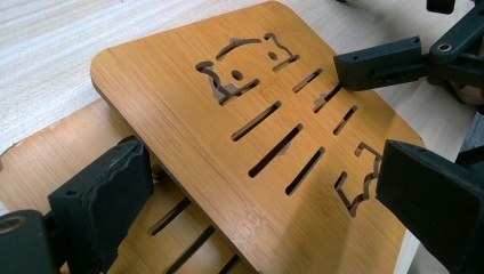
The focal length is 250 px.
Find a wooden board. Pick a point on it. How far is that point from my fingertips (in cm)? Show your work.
Where the fingertips would meet: pixel (263, 153), depth ≈ 11.4 cm
Wooden board: pixel (171, 77), depth ≈ 10.2 cm
Forward = object depth - fingertip depth = 10.2 - 11.4 = -1.2 cm
Right of the fingertips ≈ -3.9 cm
Down from the fingertips ≈ -3.2 cm
Total distance = √(forward² + right² + down²) = √((-1.2)² + (-3.9)² + (-3.2)²) = 5.2 cm
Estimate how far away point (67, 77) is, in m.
0.115
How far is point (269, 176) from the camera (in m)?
0.100
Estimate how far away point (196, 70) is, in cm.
11.0
